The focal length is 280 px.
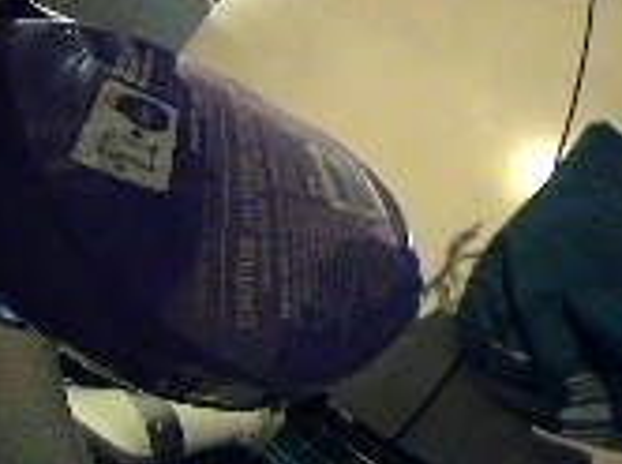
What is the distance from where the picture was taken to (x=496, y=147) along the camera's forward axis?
8.50 inches

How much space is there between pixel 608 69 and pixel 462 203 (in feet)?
0.692

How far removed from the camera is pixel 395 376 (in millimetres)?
254

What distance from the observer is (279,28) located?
0.425 metres

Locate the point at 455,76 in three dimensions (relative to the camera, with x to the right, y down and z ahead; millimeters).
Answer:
(153, -157, 240)

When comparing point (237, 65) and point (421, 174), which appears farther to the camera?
point (237, 65)

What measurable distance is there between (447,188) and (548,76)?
15.6cm

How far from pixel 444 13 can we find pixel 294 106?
0.241 m

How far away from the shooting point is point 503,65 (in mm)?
209

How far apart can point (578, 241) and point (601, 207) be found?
1.21 inches

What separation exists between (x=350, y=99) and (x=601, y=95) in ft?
0.927

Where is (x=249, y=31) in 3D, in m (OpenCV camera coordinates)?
(-0.144, -0.395, 0.478)

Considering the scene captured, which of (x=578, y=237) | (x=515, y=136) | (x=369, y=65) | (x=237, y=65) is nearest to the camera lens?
(x=578, y=237)

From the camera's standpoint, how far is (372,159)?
28.9cm

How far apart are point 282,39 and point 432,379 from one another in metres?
0.519

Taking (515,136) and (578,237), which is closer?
(578,237)

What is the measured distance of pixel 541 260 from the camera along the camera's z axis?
0.155 metres

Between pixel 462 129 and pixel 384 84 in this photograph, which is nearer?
pixel 462 129

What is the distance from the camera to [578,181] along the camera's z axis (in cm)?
14.8

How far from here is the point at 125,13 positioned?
121.4 centimetres

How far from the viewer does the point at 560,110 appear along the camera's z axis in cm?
17.9

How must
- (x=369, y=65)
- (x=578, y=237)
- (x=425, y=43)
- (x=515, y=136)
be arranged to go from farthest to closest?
(x=369, y=65), (x=425, y=43), (x=515, y=136), (x=578, y=237)

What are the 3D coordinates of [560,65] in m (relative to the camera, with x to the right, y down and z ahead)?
(0.246, -0.142, 0.174)
